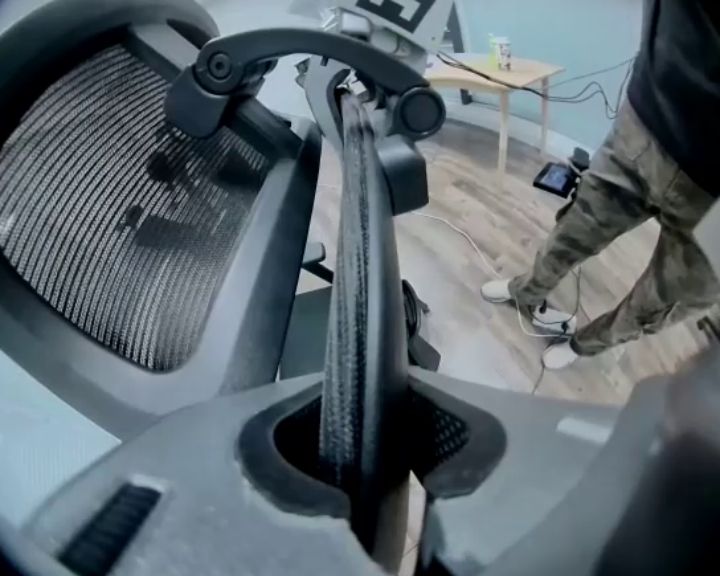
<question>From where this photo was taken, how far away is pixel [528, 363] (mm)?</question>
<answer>731 millimetres.</answer>
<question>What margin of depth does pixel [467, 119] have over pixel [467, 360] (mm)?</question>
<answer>685 millimetres.</answer>
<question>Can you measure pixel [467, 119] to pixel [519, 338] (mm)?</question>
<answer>2198 millimetres.</answer>
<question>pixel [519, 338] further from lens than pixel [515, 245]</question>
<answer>No.</answer>
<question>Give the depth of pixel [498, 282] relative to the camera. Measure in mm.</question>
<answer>917 millimetres.</answer>
